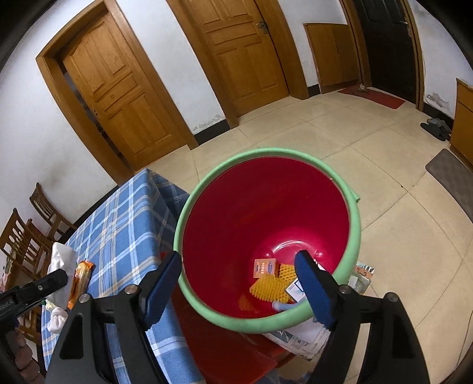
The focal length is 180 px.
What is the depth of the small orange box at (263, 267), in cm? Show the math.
Real size ≈ 5.3 cm
Edges: (253, 268), (278, 267)
Size in pixels = √((278 − 253)² + (268 − 267)²) = 25 px
Distance = focal length × real size ÷ size in pixels = 180 × 5.3 ÷ 25 = 38.2 cm
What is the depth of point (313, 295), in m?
0.081
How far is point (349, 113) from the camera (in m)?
1.216
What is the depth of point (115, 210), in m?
0.326
